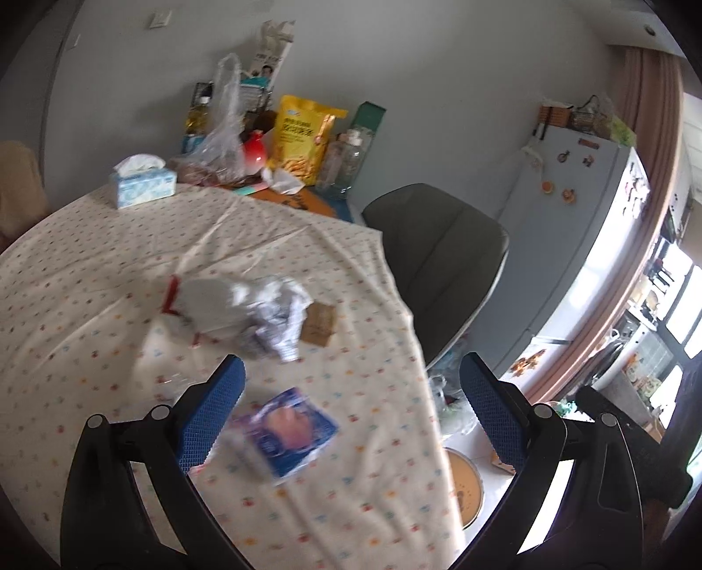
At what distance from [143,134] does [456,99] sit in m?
1.345

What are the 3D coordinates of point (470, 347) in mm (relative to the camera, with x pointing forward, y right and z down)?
(1180, 575, 318)

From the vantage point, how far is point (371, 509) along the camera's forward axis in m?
0.152

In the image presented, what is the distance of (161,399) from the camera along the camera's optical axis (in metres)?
0.166

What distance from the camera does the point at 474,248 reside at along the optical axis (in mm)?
678

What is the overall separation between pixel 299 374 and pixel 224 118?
66.0 cm

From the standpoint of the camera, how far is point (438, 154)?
99.4cm

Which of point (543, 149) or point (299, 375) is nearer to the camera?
point (299, 375)

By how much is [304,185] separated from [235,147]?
0.801 ft

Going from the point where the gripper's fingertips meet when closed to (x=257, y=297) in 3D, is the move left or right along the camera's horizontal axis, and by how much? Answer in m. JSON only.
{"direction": "left", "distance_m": 0.078}

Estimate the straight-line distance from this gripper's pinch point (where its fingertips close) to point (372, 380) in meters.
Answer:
0.160

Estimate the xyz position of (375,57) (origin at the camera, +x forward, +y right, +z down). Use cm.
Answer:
(76.2, 9.3, -85.1)

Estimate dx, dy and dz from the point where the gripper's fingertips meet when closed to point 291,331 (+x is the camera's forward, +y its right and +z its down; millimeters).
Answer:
(111, -55, 12)

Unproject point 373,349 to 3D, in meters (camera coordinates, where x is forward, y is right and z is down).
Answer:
(0.313, 0.027, 0.082)

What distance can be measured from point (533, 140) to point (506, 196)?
326mm

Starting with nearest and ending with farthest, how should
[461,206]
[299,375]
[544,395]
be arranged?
[299,375] → [461,206] → [544,395]

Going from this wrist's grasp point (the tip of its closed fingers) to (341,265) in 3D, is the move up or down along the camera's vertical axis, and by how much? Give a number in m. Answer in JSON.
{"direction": "up", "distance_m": 0.061}

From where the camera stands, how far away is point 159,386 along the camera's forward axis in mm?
173

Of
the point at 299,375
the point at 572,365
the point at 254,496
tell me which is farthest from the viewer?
the point at 572,365

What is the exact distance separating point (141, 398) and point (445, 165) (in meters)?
1.188

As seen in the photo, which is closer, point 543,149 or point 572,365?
point 543,149

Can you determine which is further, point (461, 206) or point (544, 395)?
point (544, 395)

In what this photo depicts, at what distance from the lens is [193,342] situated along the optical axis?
0.742 feet

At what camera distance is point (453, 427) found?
894mm

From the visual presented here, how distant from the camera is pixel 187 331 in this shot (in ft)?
0.757

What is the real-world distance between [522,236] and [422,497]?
1.126 m

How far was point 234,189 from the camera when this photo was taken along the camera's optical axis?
23.40 inches
